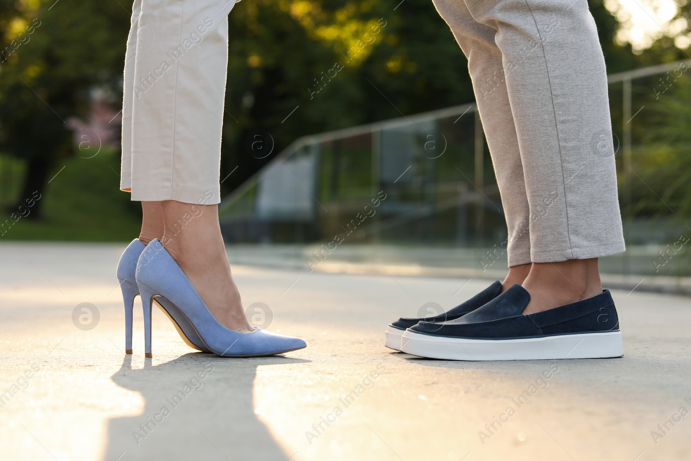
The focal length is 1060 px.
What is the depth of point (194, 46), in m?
1.436
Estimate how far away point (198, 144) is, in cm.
143.3
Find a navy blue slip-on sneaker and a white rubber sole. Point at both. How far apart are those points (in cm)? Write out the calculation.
Navy blue slip-on sneaker: pixel (521, 332), depth ≈ 141.3 cm
White rubber sole: pixel (515, 346), depth ≈ 140.6 cm
Difference in the image plane ≈ 2.0 cm
Depth difference = 141.3 - 140.6 = 0.7 cm
Total distance = √(difference in the image plane² + depth difference²) = √(2.0² + 0.7²) = 2.1 cm
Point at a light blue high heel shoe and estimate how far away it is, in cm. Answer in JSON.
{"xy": [197, 312], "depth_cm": 141.0}
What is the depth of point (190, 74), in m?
1.429
